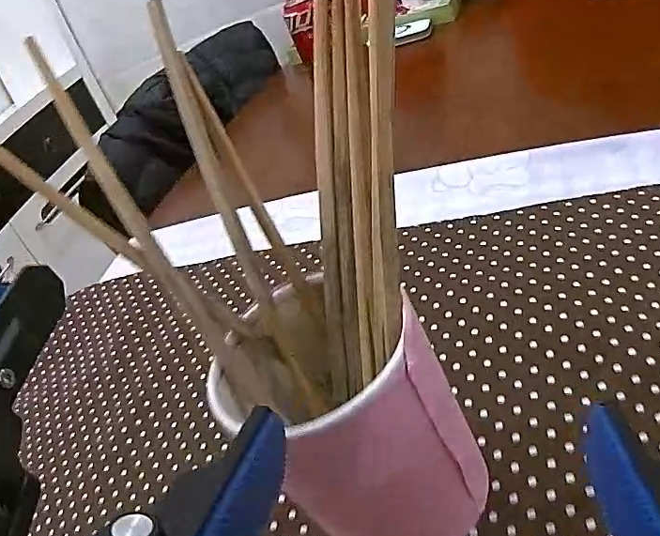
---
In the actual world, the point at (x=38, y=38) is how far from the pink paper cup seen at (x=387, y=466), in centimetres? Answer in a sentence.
As the crow flies, the point at (x=38, y=38) to the pink paper cup seen at (x=387, y=466) is 159.7 centimetres.
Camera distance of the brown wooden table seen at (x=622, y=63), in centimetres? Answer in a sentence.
The camera is separated from the brown wooden table seen at (x=622, y=63) by 50.6 centimetres.
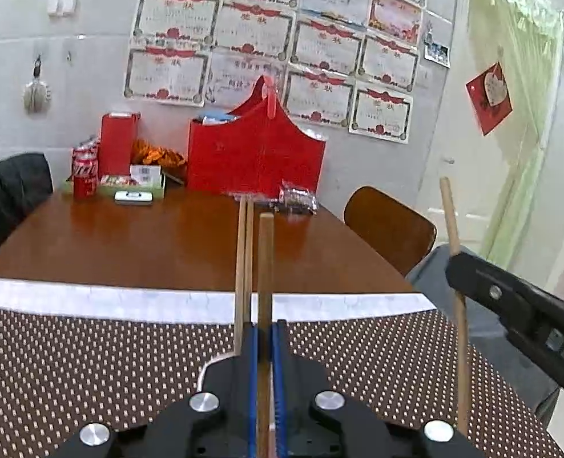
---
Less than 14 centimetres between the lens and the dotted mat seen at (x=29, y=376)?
no
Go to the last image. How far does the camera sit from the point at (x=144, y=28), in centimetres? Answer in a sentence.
In camera coordinates, the point at (x=144, y=28) has a depth of 95.7 centimetres.
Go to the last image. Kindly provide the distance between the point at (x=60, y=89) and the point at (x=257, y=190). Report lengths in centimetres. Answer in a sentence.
The actual distance between the point at (x=60, y=89) and the point at (x=257, y=190) is close to 76.1 centimetres.
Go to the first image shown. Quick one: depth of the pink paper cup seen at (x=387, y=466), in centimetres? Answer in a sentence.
The z-distance from the camera to the pink paper cup seen at (x=387, y=466) is 18.9 centimetres.
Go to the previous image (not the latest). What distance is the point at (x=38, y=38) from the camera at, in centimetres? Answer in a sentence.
The image puts the point at (x=38, y=38) at a depth of 136.3 centimetres.
